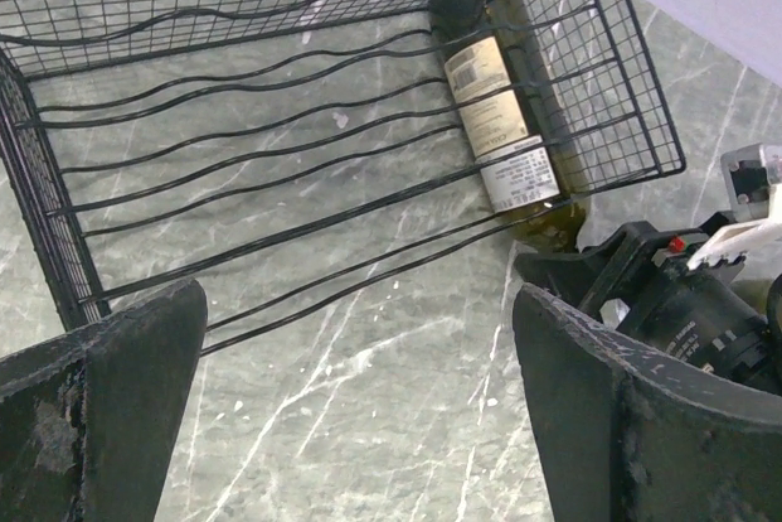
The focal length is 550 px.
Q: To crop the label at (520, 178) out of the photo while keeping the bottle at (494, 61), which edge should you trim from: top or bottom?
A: bottom
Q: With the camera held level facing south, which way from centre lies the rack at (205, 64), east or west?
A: east
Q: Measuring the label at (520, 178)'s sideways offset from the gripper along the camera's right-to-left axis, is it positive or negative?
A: negative
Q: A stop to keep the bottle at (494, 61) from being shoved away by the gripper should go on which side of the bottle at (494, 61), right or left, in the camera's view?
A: right
